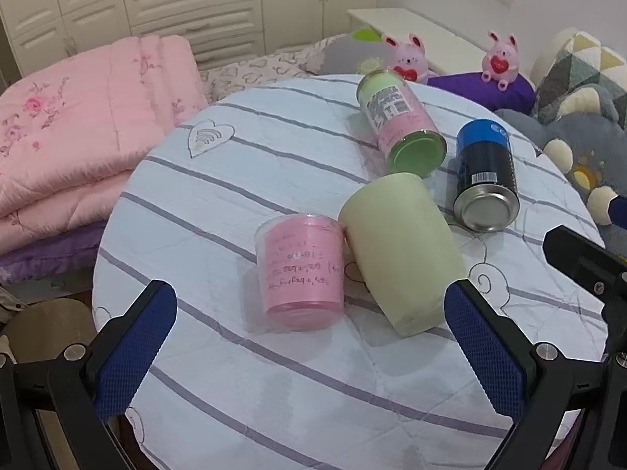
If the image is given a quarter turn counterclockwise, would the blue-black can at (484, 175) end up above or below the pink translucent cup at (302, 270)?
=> Above.
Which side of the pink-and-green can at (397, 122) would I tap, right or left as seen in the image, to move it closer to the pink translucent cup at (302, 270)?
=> Right.
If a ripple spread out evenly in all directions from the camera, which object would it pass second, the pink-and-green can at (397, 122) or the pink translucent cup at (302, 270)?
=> The pink-and-green can.
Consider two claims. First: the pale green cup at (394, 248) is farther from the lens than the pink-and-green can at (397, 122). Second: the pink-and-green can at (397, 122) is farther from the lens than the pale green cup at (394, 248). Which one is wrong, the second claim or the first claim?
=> The first claim.
